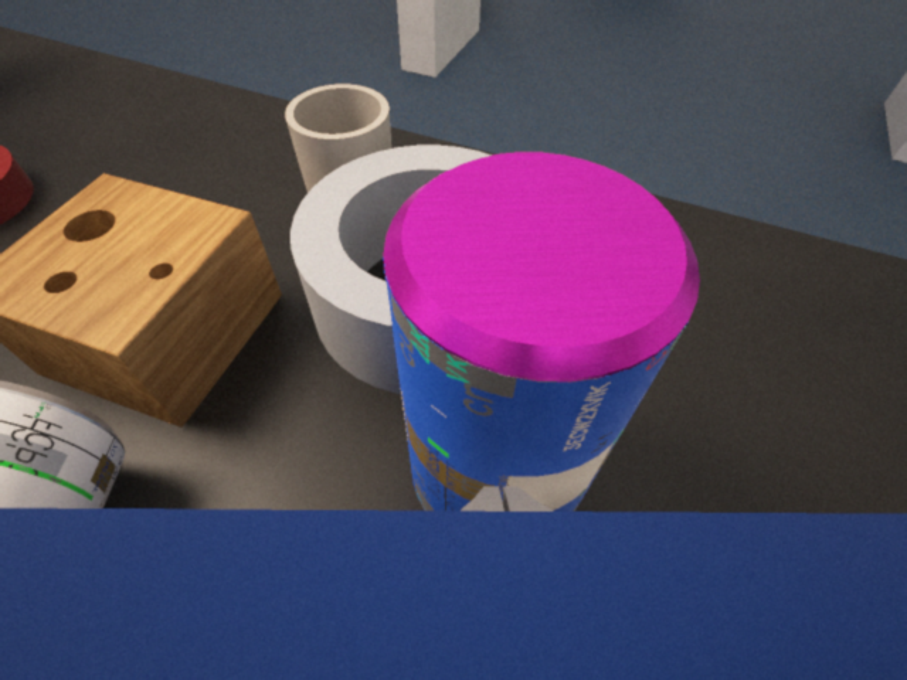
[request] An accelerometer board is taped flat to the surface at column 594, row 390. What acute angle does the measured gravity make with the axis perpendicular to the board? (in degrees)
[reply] 90
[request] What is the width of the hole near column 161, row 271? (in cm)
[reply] 1
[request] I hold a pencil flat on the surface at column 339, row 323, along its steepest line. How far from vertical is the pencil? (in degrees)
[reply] 0
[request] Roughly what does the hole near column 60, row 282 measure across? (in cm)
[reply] 1
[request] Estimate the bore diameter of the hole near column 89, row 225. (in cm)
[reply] 2
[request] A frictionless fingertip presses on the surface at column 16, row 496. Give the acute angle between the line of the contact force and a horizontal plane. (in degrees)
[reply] 34
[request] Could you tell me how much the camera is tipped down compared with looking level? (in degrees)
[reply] 53
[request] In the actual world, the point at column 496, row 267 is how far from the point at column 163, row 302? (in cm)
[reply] 14
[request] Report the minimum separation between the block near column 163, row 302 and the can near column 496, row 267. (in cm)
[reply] 9
